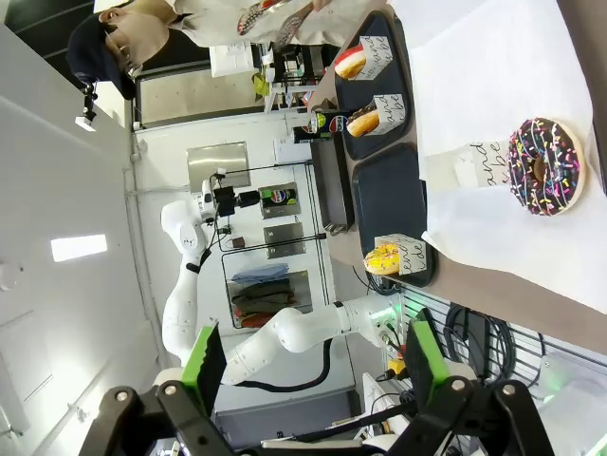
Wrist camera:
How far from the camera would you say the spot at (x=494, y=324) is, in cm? I'd estimate 62.1 centimeters.
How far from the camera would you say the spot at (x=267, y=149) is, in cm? I'd estimate 357.6 centimeters.
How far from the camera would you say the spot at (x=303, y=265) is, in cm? I'd estimate 382.4 centimeters.
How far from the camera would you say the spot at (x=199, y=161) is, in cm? I'd estimate 350.3 centimeters.
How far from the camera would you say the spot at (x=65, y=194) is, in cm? I'd estimate 228.2 centimeters.
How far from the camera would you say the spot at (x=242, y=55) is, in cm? I'd estimate 214.5 centimeters.
